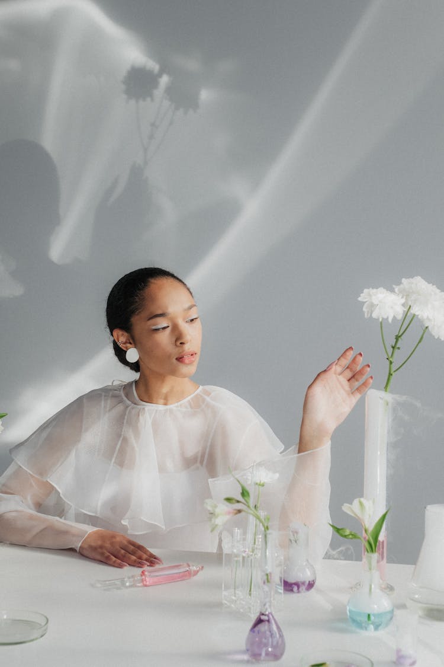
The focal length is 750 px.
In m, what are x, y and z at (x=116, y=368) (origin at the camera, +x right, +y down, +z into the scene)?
(-0.42, 0.14, 3.05)

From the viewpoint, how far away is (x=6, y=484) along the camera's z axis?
2070 mm

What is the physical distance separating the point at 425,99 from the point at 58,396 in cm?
182

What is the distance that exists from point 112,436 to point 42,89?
5.44 ft

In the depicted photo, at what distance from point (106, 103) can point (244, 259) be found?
0.86 m

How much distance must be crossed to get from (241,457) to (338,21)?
1.75 metres

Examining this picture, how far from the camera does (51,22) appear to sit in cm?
311

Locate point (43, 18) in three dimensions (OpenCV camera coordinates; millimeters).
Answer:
(-736, -1299, 3111)

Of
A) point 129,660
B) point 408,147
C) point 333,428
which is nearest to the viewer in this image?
point 129,660

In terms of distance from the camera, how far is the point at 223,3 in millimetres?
2939

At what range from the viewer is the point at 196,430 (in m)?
2.12

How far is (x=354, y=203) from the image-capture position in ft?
9.14

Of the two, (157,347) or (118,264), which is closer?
(157,347)

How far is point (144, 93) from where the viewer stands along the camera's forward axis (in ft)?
9.87

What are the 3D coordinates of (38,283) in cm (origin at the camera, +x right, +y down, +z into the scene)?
(-75, -21, 308)

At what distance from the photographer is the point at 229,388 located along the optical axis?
2.90 m

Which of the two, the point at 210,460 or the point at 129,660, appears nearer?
the point at 129,660

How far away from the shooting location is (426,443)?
2736 millimetres

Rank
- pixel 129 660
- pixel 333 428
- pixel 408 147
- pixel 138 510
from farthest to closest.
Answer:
pixel 408 147 → pixel 138 510 → pixel 333 428 → pixel 129 660

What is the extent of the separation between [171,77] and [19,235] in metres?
0.88

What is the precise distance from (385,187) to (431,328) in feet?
4.89

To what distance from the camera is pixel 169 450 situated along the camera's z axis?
2.11 meters
